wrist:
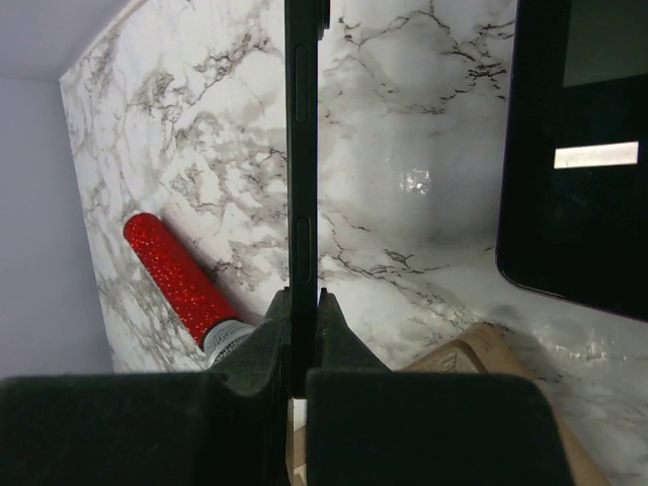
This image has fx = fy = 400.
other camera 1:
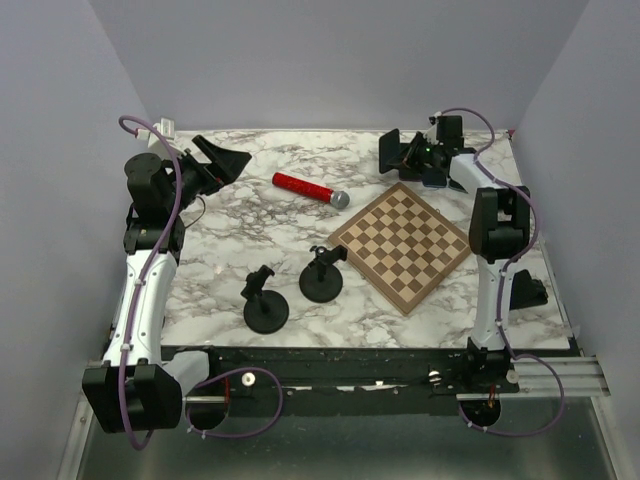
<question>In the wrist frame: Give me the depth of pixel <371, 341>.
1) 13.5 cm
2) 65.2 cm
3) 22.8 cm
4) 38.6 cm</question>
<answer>3</answer>
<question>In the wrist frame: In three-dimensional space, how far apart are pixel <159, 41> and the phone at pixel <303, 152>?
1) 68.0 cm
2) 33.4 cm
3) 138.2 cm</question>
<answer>2</answer>
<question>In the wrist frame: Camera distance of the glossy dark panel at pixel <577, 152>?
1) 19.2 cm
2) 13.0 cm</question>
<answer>2</answer>
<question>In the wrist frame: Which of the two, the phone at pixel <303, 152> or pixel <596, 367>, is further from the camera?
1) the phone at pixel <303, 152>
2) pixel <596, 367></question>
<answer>2</answer>
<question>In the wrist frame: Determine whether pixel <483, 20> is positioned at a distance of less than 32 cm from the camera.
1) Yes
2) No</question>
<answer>1</answer>
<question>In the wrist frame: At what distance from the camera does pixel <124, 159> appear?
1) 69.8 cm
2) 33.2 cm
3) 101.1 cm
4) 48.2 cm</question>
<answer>4</answer>
